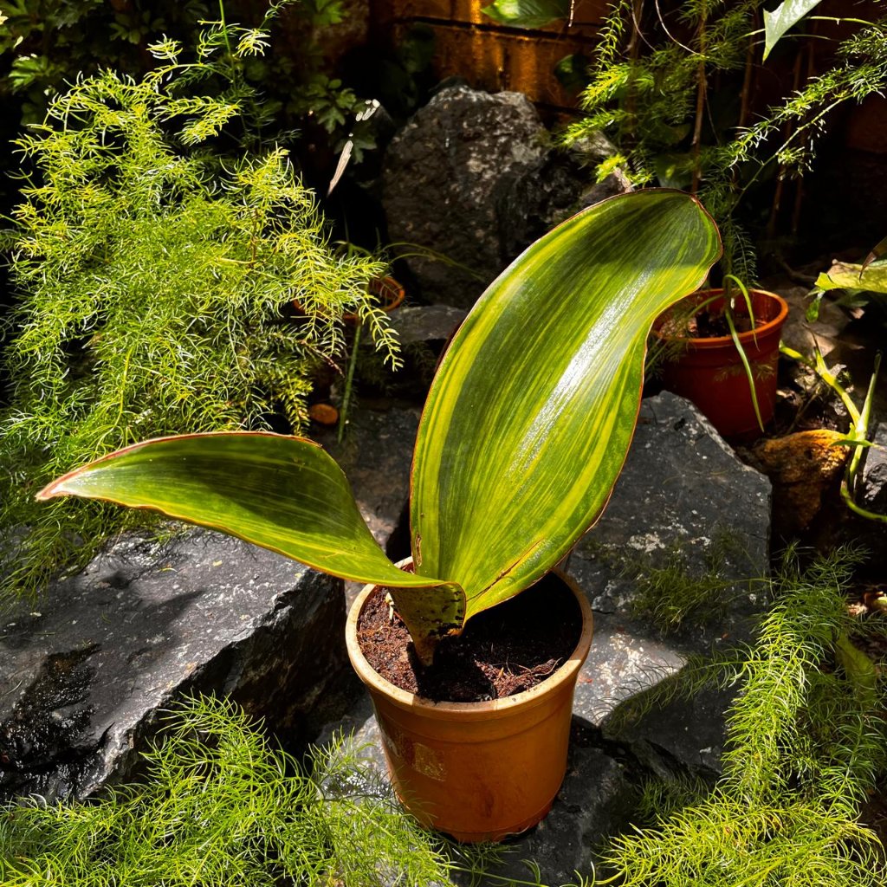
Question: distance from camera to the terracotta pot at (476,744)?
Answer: It's 778 millimetres away.

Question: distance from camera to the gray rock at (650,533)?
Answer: It's 1018 millimetres away.

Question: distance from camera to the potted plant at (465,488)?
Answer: It's 758 millimetres away.

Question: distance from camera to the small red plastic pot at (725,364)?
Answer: It's 1114 millimetres away.

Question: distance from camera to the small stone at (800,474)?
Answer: It's 1099 millimetres away.

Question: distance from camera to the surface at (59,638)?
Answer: It's 872 millimetres away.

